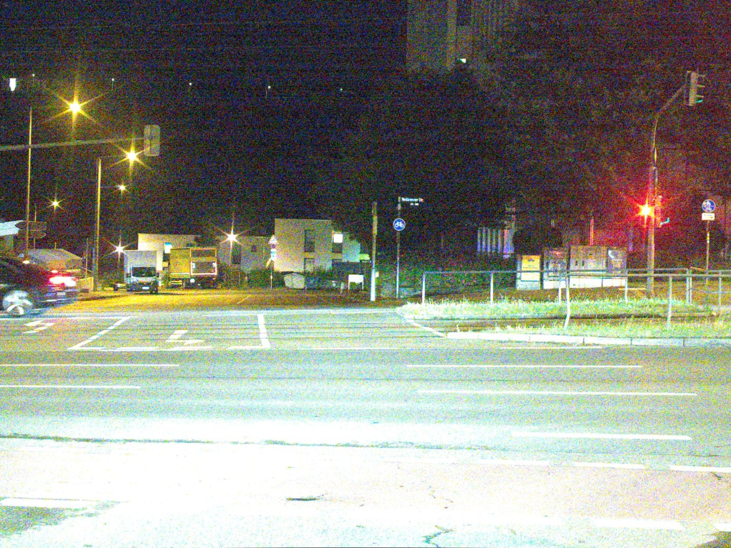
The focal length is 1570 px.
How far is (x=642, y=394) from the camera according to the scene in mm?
16977

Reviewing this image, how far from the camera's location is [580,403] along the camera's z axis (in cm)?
1619

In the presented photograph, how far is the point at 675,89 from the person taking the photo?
50.9 m

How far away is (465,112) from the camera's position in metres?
59.3

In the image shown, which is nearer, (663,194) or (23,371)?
(23,371)

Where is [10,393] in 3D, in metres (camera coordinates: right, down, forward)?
(-3.73, 1.26, 16.43)

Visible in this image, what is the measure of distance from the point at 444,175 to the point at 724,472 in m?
47.0

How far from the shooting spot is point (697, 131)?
62.0 meters

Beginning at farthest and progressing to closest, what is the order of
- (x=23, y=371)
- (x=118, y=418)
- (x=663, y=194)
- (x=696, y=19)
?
(x=696, y=19)
(x=663, y=194)
(x=23, y=371)
(x=118, y=418)

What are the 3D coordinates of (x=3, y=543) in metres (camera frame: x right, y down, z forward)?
(-1.90, 1.41, 8.20)

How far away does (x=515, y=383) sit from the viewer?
18276 millimetres

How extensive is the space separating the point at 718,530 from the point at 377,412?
20.9 feet

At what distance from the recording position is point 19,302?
36.8 metres

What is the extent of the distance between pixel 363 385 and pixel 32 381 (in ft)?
12.6

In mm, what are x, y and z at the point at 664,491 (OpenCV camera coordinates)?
(2013, 1454, 10551)

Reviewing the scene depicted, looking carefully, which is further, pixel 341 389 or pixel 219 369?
pixel 219 369

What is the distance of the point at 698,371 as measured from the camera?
776 inches

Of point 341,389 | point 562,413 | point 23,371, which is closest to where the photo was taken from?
point 562,413

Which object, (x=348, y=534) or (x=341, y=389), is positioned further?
(x=341, y=389)

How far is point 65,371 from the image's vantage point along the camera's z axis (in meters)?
19.6

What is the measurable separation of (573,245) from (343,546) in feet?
177

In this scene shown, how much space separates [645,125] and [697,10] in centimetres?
715

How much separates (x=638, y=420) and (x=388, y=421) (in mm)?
2426
